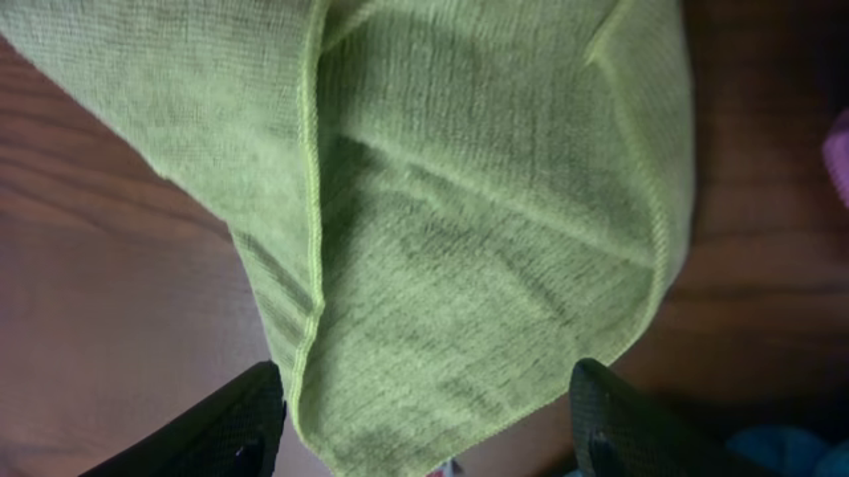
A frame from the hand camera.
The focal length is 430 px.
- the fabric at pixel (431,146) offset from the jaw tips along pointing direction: 3 inches
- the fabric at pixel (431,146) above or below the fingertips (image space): above
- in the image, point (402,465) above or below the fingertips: below
